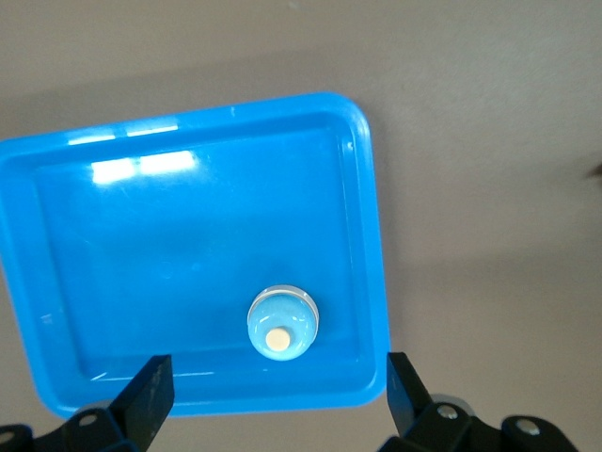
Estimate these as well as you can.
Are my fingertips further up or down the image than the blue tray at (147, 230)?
down
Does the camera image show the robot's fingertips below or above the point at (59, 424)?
above
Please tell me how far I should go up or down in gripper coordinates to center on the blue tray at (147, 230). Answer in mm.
38 millimeters up
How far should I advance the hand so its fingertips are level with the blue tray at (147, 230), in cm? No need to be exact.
17 centimeters
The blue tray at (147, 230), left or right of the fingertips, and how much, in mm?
130 millimeters to the left
